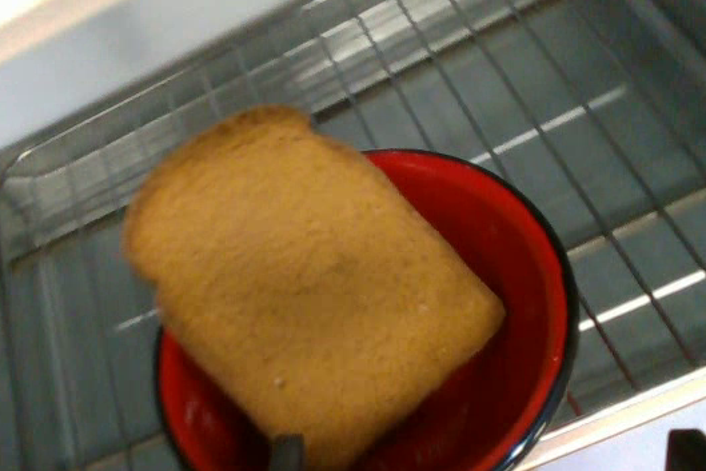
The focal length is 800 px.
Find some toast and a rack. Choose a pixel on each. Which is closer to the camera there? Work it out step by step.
Toast: pixel (307, 282), depth ≈ 30.6 cm
Rack: pixel (653, 196), depth ≈ 36.5 cm
Compare the depths: 30.6 < 36.5
Answer: toast
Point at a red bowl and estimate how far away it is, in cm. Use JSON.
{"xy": [513, 318], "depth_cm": 30.8}
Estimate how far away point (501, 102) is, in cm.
41.6
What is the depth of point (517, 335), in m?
0.301
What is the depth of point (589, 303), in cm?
35.1
